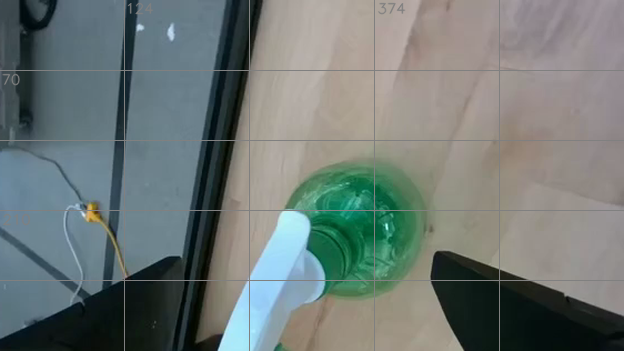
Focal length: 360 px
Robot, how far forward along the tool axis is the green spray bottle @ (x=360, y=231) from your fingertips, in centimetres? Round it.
roughly 7cm
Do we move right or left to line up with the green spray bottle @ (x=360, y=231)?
right
